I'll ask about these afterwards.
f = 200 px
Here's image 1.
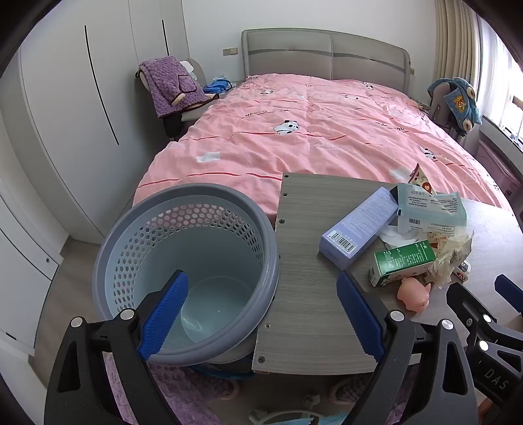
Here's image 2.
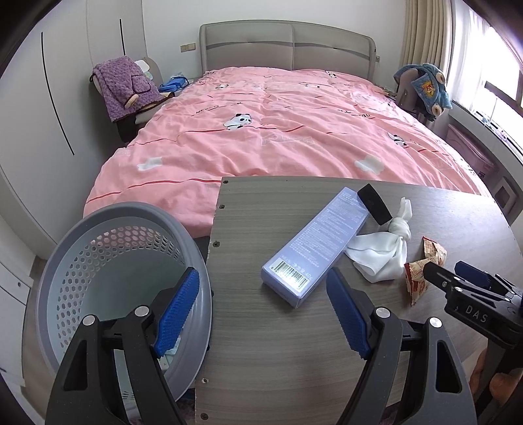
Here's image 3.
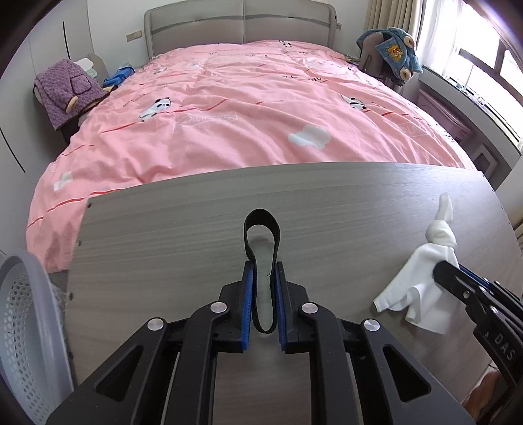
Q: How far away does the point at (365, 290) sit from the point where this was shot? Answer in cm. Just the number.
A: 13.4
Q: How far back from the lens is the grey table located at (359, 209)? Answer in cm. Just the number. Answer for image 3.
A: 17.4
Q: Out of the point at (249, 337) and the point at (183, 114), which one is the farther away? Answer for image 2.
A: point at (183, 114)
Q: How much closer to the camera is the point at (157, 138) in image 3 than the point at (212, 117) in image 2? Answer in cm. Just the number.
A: 28.4
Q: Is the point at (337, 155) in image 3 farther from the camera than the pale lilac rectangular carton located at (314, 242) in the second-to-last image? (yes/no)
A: Yes.
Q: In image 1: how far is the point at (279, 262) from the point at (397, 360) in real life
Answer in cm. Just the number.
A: 20.0
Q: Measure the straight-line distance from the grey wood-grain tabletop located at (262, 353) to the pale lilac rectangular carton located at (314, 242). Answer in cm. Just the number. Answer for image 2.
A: 11.3
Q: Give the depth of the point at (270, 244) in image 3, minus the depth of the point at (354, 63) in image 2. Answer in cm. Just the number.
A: -134.0
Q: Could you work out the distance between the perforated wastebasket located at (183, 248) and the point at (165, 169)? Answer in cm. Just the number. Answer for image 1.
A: 32.4
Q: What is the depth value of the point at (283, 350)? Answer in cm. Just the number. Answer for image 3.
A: 6.6
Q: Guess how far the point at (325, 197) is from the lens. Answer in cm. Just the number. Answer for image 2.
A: 26.7
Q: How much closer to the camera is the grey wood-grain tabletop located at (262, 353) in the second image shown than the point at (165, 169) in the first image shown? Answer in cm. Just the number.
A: 41.9
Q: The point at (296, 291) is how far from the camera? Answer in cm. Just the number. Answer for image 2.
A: 15.4
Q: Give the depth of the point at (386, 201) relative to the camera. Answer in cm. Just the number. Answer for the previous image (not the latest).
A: 26.6
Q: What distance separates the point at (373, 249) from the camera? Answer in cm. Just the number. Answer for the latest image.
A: 15.2
